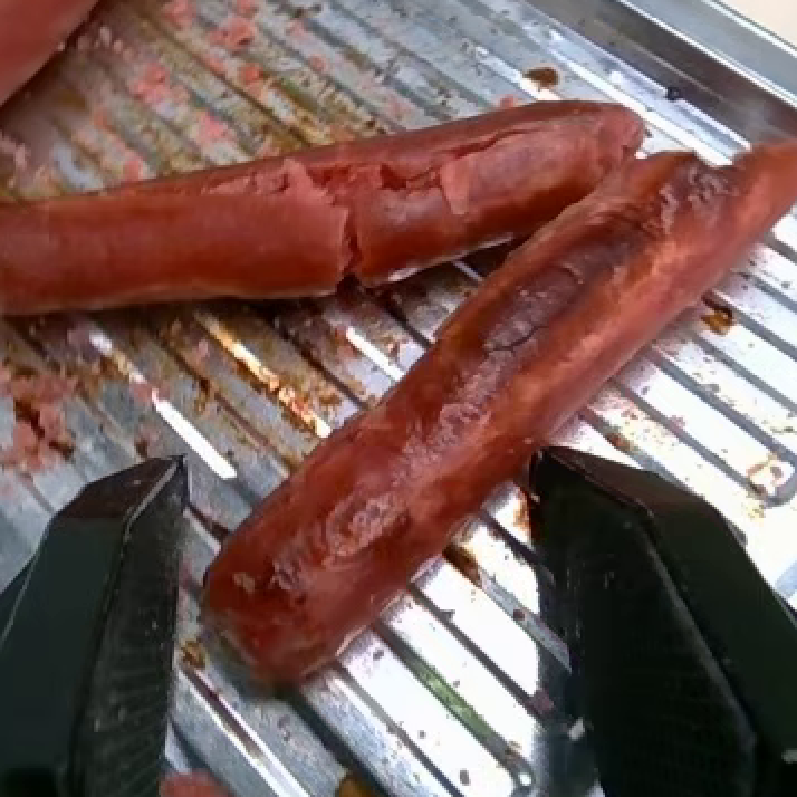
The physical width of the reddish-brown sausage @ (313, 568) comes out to 17 mm.
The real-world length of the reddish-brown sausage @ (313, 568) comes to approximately 80 mm.
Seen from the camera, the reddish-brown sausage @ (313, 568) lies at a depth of 90 mm.
